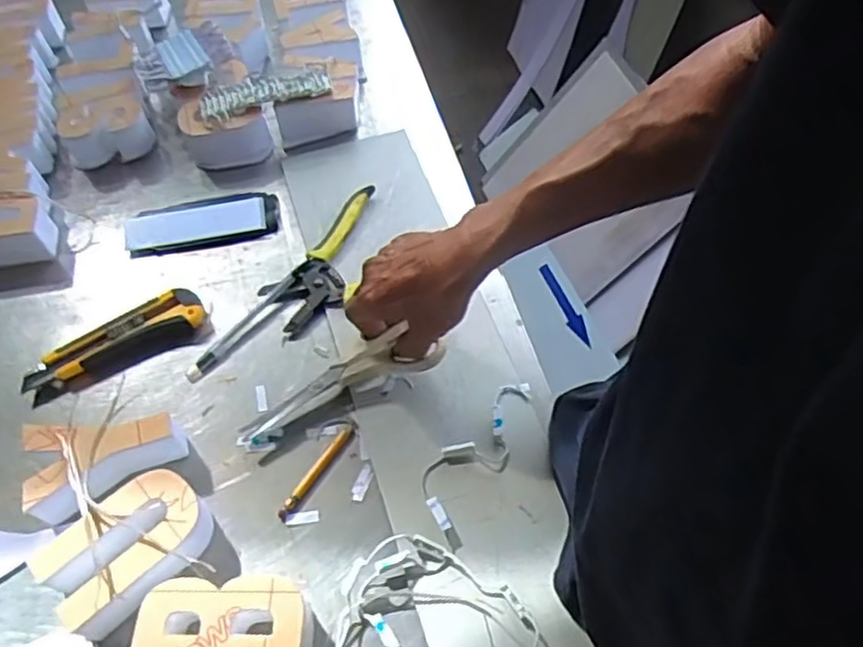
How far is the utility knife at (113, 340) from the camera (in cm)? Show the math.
Opposite edges: (21, 382), (203, 305)
Actual size parallel to the image plane ≈ 17.3 cm
Apparent size = √((203 - 21)² + (382 - 305)²) = 198 px
Focal length ≈ 700 px
Depth = focal length × actual size / apparent size = 700 × 17.3 / 198 = 61.2 cm
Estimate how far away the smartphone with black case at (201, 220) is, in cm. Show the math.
Opposite edges: (124, 236), (278, 212)
Actual size parallel to the image plane ≈ 15.5 cm
Apparent size = √((278 - 124)² + (236 - 212)²) = 156 px
Depth = focal length × actual size / apparent size = 700 × 15.5 / 156 = 69.6 cm
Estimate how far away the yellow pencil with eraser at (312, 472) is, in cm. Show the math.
Opposite edges: (353, 424), (279, 519)
Actual size parallel to the image plane ≈ 9.5 cm
Apparent size = √((353 - 279)² + (519 - 424)²) = 120 px
Depth = focal length × actual size / apparent size = 700 × 9.5 / 120 = 55.4 cm
